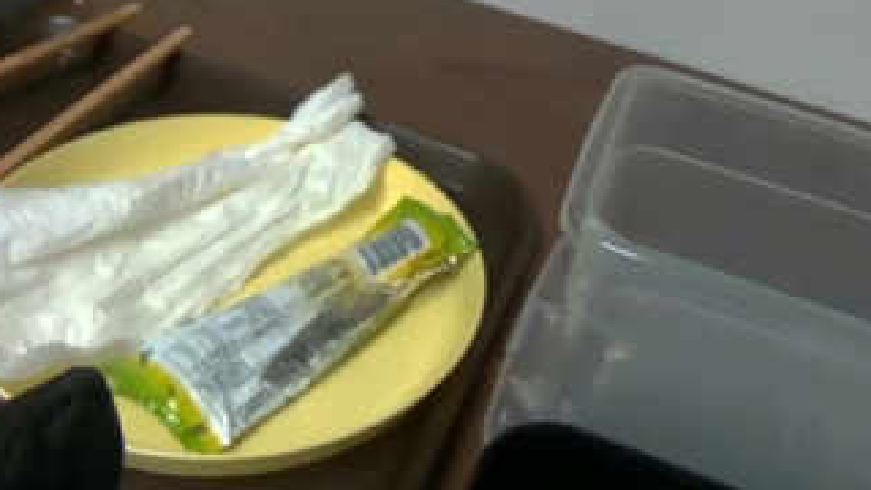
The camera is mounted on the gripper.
Checking: how far is the yellow plate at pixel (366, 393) from my camera right now?
30.5 centimeters
Relative to the hand, does the thin wooden chopstick at pixel (123, 83) fall on the left or right?
Left
What's the sideways correction so the jaws line up with the yellow plate?
Left by 6.2 centimeters
